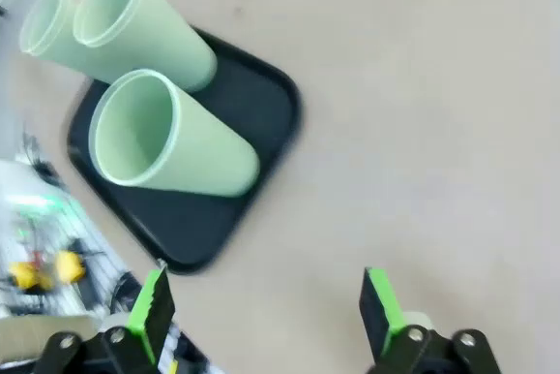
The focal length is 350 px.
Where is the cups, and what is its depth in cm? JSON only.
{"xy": [171, 143], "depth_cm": 23.0}
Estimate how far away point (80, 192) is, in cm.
49.2
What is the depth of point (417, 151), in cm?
31.7
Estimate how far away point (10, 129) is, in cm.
219.3
